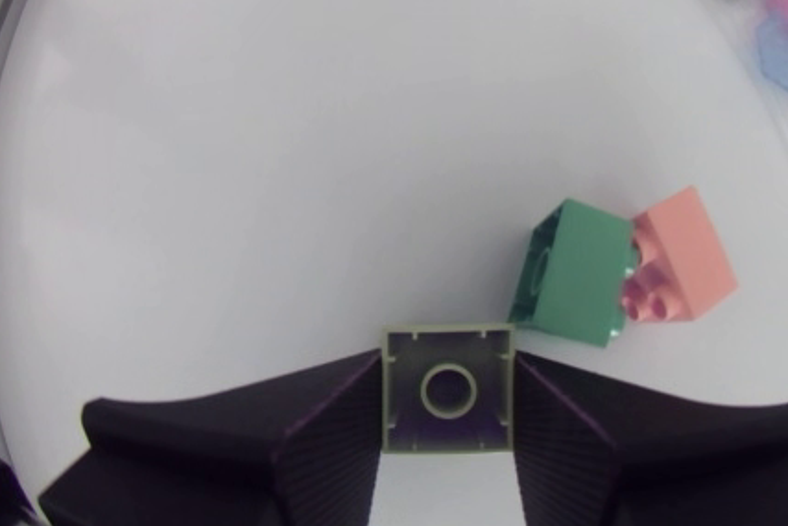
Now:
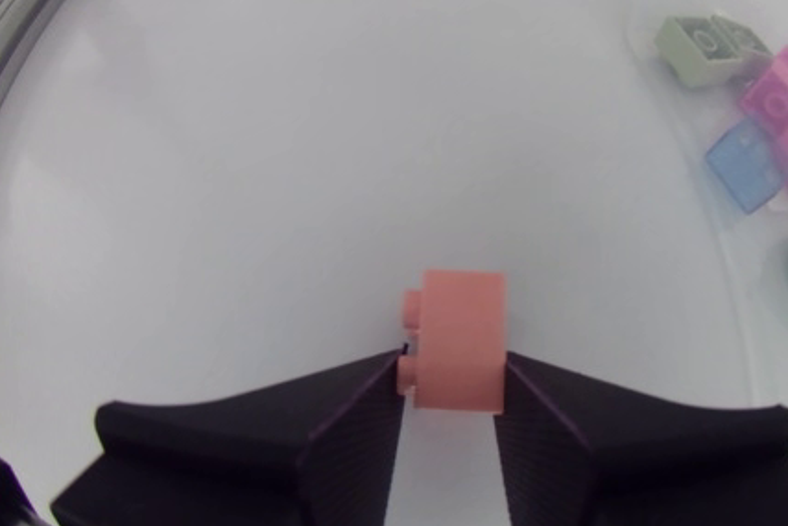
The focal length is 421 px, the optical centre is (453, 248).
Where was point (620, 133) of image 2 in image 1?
[690, 42]
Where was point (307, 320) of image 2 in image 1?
[492, 263]
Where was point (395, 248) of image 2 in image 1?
[552, 174]
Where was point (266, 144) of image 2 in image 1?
[376, 94]
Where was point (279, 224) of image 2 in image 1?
[427, 174]
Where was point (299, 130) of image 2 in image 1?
[408, 73]
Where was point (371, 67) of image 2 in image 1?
out of view
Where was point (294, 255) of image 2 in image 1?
[456, 202]
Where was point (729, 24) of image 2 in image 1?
out of view
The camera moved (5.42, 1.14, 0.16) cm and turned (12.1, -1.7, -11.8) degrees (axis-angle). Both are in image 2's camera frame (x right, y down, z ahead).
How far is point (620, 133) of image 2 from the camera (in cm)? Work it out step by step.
Match in image 1: (690, 42)
Lens distortion: too large to triangulate
Depth by eye ~ 15.5 cm
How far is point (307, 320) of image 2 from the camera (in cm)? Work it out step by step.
Match in image 1: (492, 263)
Lens distortion: too large to triangulate
Depth by eye ~ 11.8 cm
